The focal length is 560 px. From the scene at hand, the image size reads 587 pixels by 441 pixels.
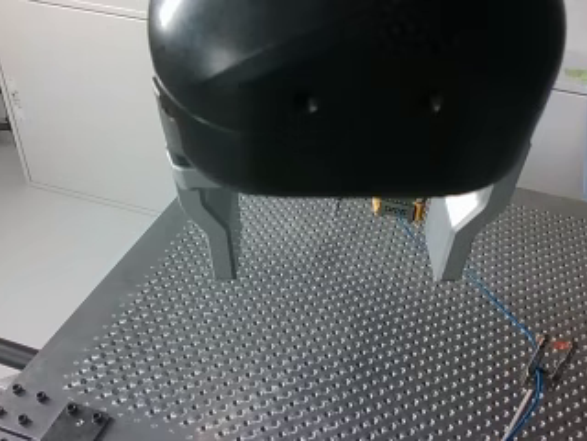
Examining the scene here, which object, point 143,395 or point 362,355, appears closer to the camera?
point 143,395

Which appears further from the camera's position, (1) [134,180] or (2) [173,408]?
(1) [134,180]

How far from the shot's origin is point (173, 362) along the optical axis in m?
0.654

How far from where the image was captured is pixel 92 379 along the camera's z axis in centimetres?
62.7

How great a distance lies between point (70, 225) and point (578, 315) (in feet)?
5.438

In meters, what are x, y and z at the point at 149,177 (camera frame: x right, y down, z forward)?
(-0.493, -0.147, 1.916)

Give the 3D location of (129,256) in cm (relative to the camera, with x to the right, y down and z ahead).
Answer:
(-23.6, 5.2, 80.1)

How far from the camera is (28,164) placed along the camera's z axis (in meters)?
2.043

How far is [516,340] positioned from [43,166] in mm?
1801

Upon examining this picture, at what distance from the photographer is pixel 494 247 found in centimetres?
88.0

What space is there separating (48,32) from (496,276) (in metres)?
1.480

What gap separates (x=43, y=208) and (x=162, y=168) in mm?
490

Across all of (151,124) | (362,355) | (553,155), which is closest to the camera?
(362,355)

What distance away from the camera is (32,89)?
182.2 cm

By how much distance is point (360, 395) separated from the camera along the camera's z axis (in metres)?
0.633

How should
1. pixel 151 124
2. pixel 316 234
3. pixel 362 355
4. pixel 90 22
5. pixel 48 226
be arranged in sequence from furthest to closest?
pixel 48 226
pixel 151 124
pixel 90 22
pixel 316 234
pixel 362 355

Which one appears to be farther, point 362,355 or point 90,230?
point 90,230

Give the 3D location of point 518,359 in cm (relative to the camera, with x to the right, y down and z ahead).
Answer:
(28.2, 17.4, 69.6)

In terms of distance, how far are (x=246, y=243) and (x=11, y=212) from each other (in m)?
1.460

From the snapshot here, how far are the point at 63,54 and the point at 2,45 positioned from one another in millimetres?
211

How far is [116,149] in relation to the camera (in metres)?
1.879

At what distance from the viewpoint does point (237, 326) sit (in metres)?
0.708

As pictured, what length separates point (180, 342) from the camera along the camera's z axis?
2.228ft
